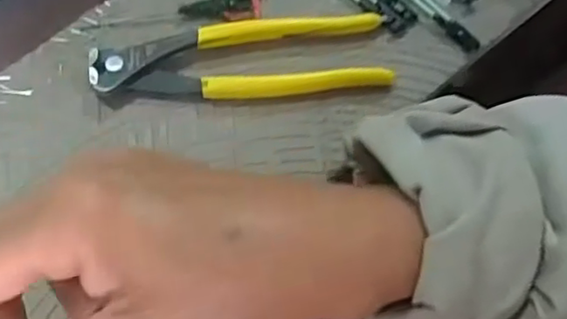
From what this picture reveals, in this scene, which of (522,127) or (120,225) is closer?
(120,225)

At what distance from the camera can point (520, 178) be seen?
201mm

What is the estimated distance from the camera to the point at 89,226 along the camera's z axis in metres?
0.158

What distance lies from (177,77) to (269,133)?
0.198ft

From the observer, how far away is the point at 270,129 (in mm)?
341

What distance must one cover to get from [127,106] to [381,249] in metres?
0.201

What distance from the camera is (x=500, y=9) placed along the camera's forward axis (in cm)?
39.2

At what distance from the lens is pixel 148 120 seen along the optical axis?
337mm

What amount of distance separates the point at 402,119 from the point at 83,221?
105mm

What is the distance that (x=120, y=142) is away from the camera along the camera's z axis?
330 millimetres

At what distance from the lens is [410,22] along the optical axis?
1.225 ft

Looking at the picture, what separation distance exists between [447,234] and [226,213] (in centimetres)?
6.4

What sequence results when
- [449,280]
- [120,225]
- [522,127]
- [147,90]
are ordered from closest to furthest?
1. [120,225]
2. [449,280]
3. [522,127]
4. [147,90]

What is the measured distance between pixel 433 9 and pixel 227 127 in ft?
0.469

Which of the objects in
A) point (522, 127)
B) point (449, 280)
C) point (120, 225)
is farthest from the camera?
point (522, 127)

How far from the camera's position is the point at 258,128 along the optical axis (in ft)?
1.121

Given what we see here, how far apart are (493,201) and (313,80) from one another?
0.564 ft

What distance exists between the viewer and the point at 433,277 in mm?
187

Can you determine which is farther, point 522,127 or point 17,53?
point 17,53

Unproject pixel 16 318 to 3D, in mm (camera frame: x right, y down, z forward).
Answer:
(-87, 52, 199)

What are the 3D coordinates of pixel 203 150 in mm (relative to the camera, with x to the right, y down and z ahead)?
(-43, -5, 335)

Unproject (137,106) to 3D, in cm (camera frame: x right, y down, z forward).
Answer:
(-8.1, -2.9, 33.8)

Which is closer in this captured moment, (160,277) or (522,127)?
(160,277)
